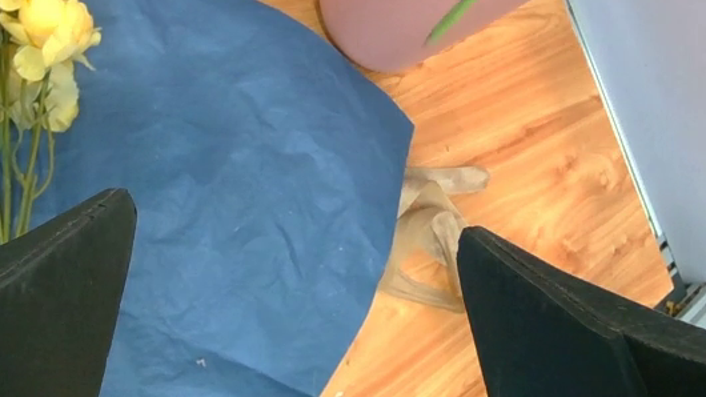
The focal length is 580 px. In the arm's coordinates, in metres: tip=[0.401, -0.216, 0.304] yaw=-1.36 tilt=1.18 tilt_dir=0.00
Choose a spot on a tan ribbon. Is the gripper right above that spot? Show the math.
Tan ribbon: at (429, 219)
Spot straight below the gripper: (105, 276)
Offset right in the picture: about 0.283 m
Offset up in the picture: about 0.065 m
Picture right, in the arm's axes = (cos(yaw), sin(yaw)) = (cos(-1.36), sin(-1.36)) = (0.209, -0.978)
Picture up, in the arm's axes = (-sin(yaw), cos(yaw)) = (0.978, 0.209)
Move = offset right * picture right + offset up * picture up = 0.283 * (0.209, -0.978) + 0.065 * (0.978, 0.209) = (0.123, -0.263) m
New position = tip + move = (0.401, -0.216) + (0.123, -0.263) = (0.524, -0.479) m
Length of the move = sqrt(0.123^2 + (-0.263)^2) = 0.290 m
Lined up (within 0.02 m)? 0.290 >= 0.02, so no
